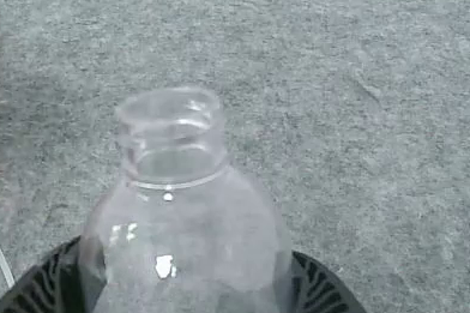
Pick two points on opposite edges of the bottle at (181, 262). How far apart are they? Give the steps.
True size ≈ 4.5 cm
Endpoints: (79, 262), (290, 262)
Size in pixels = 290 - 79 = 211 px
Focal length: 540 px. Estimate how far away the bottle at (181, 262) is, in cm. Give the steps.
Depth = focal length · true size / size in pixels = 540 · 4.5 / 211 = 11.5 cm
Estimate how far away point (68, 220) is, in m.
0.27
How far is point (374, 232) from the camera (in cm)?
26.7
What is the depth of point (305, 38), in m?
0.37
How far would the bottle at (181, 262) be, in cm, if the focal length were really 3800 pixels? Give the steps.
Depth = focal length · true size / size in pixels = 3800 · 4.5 / 211 = 81.0 cm
